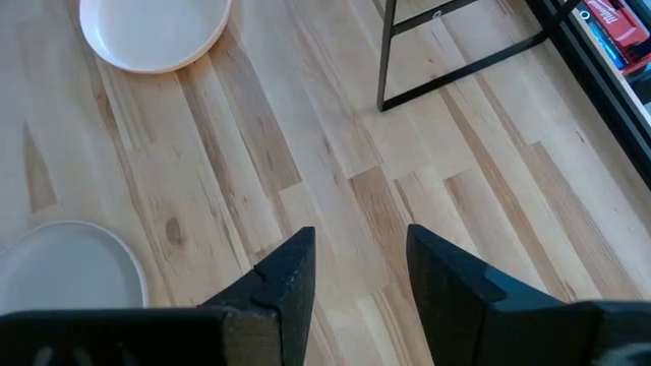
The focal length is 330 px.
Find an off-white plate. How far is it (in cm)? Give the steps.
Location: (150, 36)
Endpoints: (85, 36), (218, 36)
Apparent size = 218 − 85 = 133 px
Real size ≈ 16.4 cm
Distance from the camera = focal length × real size ÷ apparent size = 330 × 16.4 ÷ 133 = 40.7 cm
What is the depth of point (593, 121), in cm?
35.1
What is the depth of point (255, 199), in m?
0.363
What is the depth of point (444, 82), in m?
0.370
